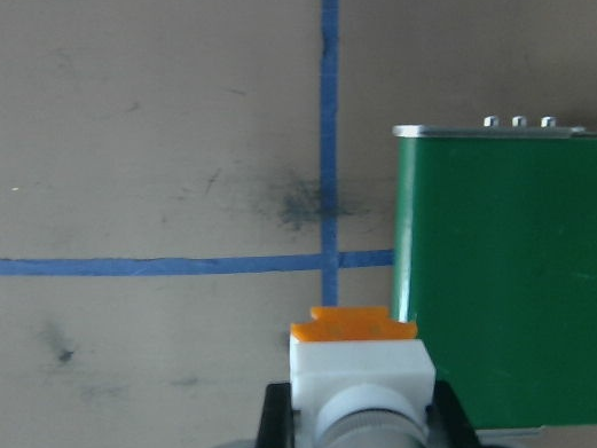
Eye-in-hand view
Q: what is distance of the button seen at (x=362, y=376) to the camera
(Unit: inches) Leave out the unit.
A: 5.1
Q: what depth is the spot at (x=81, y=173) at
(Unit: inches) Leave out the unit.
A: 12.4
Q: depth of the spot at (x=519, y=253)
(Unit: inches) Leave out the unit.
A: 10.2
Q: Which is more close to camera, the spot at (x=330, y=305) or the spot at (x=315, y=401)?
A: spot at (x=315, y=401)
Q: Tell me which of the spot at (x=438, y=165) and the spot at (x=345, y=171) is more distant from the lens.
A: spot at (x=345, y=171)
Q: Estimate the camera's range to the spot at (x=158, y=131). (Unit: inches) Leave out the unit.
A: 12.3
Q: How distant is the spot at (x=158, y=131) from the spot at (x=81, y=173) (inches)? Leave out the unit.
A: 2.0
